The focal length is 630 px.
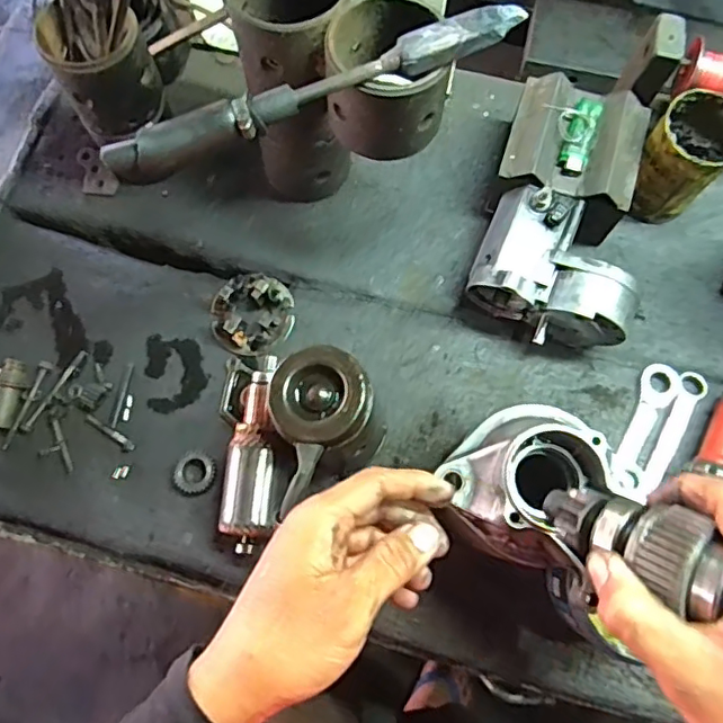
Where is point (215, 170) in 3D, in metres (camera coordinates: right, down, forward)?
(-0.152, -0.200, 0.641)

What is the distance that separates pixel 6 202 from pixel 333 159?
1.115 feet

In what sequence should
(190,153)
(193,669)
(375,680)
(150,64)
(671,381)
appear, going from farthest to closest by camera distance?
1. (375,680)
2. (671,381)
3. (150,64)
4. (190,153)
5. (193,669)

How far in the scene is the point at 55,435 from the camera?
0.585 m

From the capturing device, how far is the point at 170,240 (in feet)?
2.084

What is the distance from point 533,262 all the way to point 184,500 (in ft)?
1.215

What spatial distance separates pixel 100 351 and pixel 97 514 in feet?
0.493

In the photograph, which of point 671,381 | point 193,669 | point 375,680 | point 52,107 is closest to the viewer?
point 193,669

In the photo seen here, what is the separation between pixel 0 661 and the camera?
133.3cm

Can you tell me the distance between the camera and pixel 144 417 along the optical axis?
590 mm

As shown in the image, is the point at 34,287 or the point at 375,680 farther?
the point at 375,680

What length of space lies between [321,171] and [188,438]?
0.278 m

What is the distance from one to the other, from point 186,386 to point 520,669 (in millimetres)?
379

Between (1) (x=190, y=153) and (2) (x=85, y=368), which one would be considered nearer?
(1) (x=190, y=153)

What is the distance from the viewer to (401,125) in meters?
0.431

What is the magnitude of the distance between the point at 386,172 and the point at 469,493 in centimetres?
36.0

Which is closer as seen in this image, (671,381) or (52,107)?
(671,381)

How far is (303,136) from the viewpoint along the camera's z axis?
53.1 centimetres

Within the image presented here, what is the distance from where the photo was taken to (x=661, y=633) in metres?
0.270

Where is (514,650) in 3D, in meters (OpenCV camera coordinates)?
(0.125, 0.235, 0.529)

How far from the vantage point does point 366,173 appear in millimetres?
643

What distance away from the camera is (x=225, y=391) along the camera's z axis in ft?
1.944

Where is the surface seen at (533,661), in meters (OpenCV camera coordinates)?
(0.140, 0.243, 0.528)
